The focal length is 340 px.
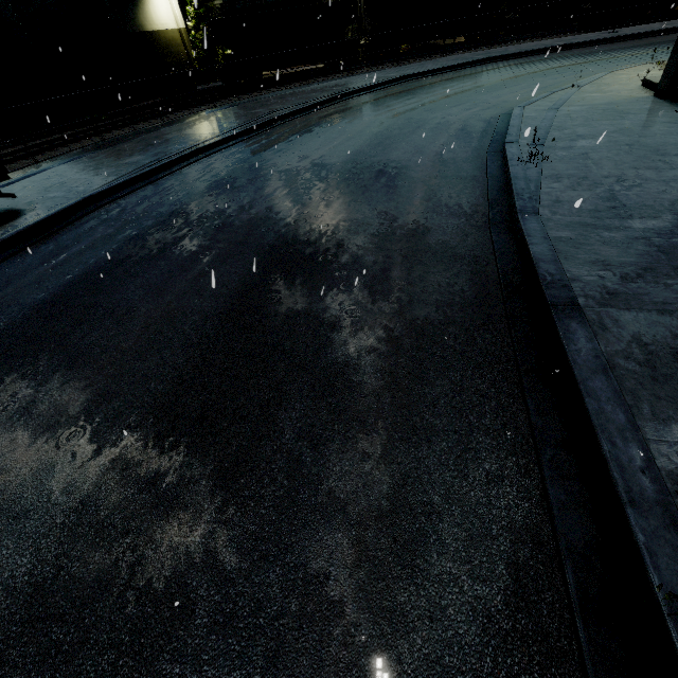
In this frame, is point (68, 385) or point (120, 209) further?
point (120, 209)

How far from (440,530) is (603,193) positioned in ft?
21.4

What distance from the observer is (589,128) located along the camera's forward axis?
28.7ft

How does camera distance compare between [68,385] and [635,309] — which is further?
[68,385]

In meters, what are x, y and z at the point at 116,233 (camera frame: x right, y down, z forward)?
(-5.42, -2.56, 8.24)

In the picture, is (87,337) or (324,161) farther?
(324,161)

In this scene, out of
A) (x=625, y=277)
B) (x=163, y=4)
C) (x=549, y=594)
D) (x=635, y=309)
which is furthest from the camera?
(x=163, y=4)

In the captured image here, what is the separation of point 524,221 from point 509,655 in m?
5.54

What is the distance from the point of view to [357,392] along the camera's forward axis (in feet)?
12.3

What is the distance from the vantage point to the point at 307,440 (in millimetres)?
3398

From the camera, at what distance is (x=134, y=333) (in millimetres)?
5113

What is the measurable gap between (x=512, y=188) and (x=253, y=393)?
6.27 meters

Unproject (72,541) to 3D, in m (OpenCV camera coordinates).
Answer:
(-2.32, 1.76, 2.95)

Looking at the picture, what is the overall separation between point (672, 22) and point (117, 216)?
125 ft

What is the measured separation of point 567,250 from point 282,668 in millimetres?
5609

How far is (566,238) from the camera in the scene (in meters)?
5.05

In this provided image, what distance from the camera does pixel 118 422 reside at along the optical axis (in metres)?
3.88

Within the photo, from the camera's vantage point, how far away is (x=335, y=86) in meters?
21.6

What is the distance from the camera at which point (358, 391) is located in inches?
148

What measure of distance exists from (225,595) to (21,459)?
9.48 ft

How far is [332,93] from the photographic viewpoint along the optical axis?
62.8 feet

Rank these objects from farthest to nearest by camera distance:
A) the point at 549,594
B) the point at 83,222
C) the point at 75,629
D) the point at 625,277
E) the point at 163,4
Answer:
1. the point at 163,4
2. the point at 83,222
3. the point at 625,277
4. the point at 75,629
5. the point at 549,594

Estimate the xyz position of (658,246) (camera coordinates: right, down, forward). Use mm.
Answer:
(4354, -1264, 4621)
